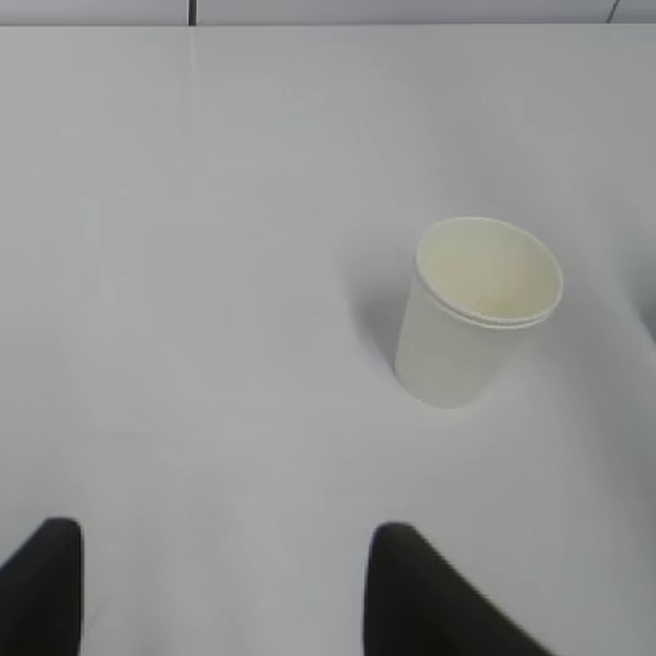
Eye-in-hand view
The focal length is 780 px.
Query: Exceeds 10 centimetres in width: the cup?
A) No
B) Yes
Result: A
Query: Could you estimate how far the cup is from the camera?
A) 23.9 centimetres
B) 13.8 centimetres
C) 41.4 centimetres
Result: C
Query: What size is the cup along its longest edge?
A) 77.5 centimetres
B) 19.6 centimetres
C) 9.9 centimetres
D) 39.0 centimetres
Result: C
